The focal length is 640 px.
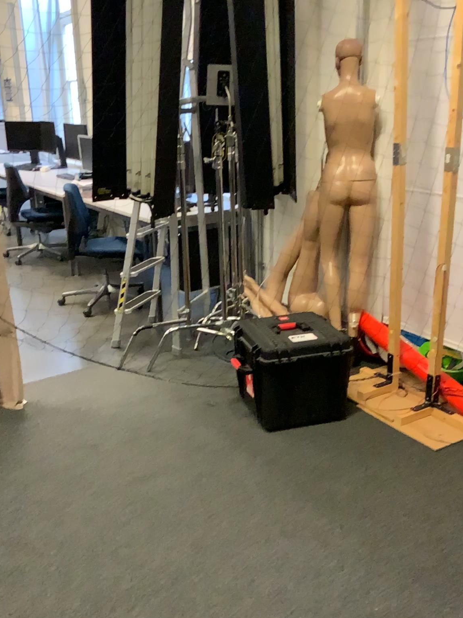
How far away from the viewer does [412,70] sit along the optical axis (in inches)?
130

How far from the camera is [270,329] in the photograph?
3120 mm

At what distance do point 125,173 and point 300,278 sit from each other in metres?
1.25

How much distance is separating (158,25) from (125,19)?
21 cm

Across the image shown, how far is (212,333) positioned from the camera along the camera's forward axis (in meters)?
4.18

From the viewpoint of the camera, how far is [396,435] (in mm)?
2940

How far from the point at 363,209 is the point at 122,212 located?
4.52ft

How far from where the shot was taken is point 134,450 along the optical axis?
9.39 ft

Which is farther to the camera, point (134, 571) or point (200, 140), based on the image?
point (200, 140)

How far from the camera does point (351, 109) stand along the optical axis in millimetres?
3413

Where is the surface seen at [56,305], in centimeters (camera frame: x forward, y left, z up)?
(469, 129, 2)

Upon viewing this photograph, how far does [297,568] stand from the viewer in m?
2.13

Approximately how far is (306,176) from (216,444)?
200 centimetres

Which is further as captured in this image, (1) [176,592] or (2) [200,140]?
(2) [200,140]

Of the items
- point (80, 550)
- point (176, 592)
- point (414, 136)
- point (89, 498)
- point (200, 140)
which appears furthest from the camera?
point (200, 140)

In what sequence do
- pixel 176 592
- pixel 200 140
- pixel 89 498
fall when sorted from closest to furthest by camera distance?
1. pixel 176 592
2. pixel 89 498
3. pixel 200 140

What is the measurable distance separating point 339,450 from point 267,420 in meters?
0.36

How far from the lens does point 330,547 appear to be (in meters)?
2.22

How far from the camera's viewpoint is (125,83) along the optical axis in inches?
134

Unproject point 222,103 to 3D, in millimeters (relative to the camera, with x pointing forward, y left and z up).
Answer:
(3943, 58, 1259)

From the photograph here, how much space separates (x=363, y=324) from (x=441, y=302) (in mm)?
603

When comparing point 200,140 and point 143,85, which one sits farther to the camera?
point 200,140

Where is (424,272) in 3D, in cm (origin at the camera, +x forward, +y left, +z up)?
(331, -98, 19)
